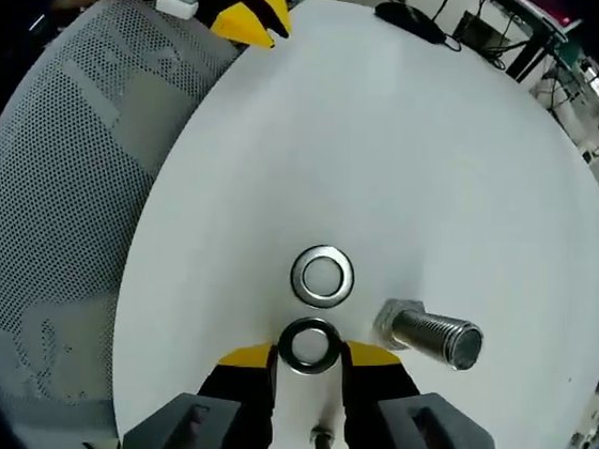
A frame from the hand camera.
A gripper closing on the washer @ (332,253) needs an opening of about 4cm.
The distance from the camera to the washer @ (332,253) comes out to 13cm.
